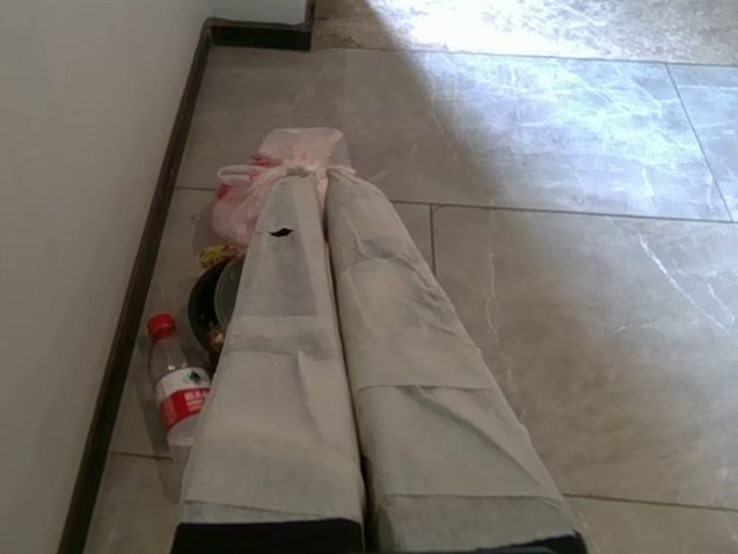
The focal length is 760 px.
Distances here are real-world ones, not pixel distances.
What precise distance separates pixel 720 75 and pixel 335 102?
638 millimetres

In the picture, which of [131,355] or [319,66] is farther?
[319,66]

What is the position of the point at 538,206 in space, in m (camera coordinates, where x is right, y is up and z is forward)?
(0.228, 0.098, 1.088)

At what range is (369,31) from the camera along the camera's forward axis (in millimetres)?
1342

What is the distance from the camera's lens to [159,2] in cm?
91.3

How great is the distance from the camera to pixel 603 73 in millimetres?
1303

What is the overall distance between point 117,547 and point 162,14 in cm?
63.8

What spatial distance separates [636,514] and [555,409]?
128 mm

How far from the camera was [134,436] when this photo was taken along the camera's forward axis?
807 mm

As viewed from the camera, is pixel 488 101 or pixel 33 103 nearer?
pixel 33 103

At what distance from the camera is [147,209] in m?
0.948

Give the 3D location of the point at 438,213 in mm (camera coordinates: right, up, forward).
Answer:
(91, 88, 1064)

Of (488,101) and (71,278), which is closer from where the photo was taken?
(71,278)

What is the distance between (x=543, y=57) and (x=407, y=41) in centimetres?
23.1

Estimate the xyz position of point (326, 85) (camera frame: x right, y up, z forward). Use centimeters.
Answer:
(-7.3, 31.5, 123.3)

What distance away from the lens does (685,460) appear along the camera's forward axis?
862 mm

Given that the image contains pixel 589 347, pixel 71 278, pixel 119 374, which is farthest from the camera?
pixel 589 347

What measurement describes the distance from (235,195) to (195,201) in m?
0.146

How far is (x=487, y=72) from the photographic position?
1.287m

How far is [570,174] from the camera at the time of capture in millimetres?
1138

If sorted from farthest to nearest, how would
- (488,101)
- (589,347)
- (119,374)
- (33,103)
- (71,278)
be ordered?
(488,101) > (589,347) > (119,374) > (71,278) > (33,103)

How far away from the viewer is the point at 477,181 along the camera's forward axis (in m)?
1.111
